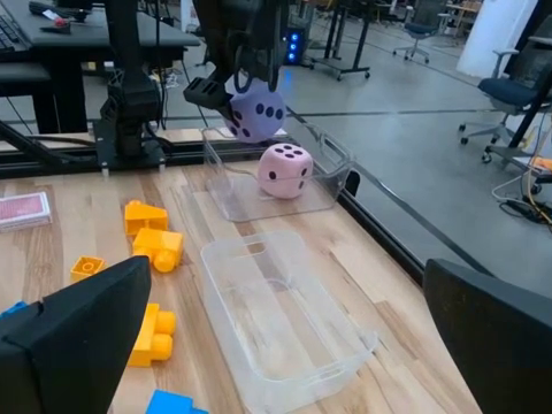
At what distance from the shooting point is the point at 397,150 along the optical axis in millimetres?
3397

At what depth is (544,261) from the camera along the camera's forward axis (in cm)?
231.5

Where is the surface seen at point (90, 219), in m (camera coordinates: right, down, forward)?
(-0.299, 0.019, 0.583)

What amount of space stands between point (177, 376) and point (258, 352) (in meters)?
0.096

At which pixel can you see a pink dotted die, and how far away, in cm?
(285,168), 68.7 cm

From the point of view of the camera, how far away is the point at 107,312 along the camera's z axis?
0.080 meters

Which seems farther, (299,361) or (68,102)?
(68,102)

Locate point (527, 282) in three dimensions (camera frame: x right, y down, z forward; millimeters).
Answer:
(1371, 413, 2115)

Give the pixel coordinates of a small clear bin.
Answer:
(232, 190)

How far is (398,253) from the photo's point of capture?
624 mm

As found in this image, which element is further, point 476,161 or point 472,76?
point 472,76

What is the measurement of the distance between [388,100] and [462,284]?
16.048 feet

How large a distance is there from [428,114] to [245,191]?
14.169 ft

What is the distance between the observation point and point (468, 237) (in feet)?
7.873

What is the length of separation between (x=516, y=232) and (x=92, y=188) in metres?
2.699

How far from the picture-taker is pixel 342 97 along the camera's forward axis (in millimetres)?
4495

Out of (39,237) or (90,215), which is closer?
(39,237)

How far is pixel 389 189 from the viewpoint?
9.093ft

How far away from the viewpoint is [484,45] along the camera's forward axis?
17.979ft
